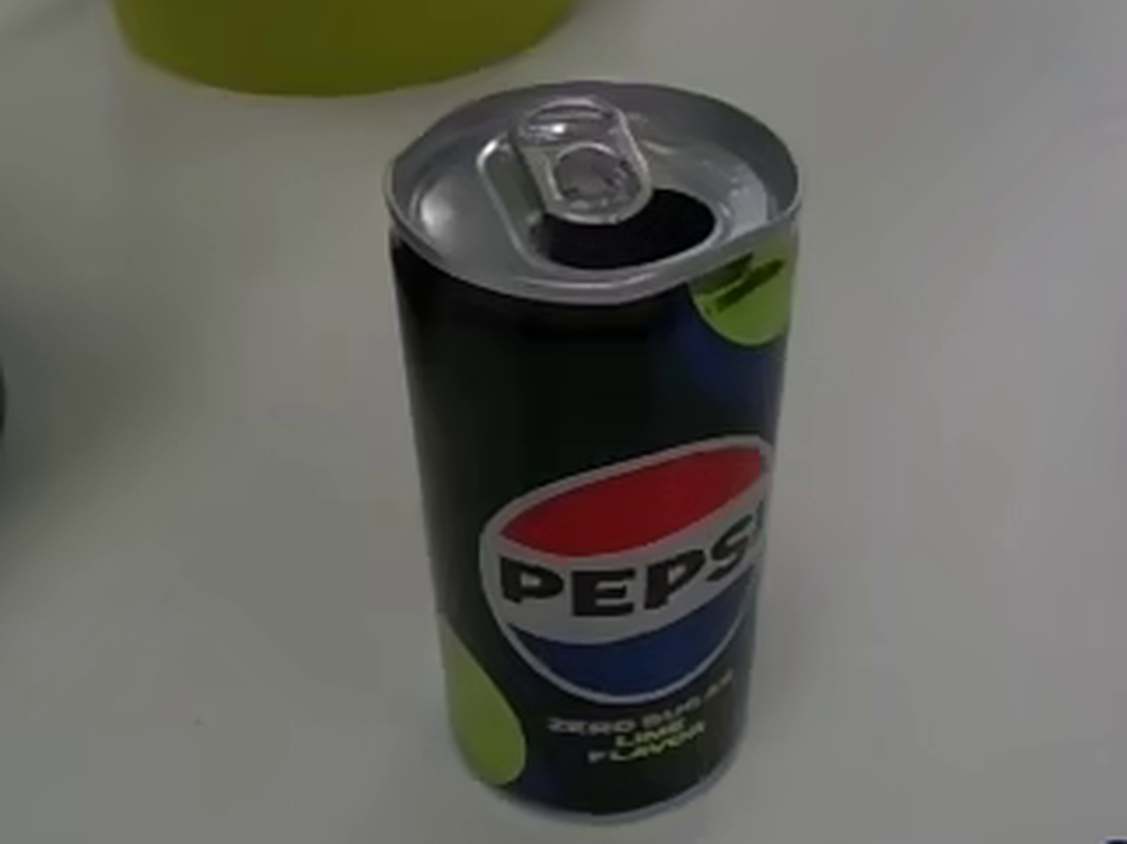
[request] What's the end-to-end length of the can?
1. 111 mm
2. 39 mm
3. 66 mm
[reply] 1
[request] Quick one: is the can under 100 mm wide?
1. No
2. Yes
[reply] 2
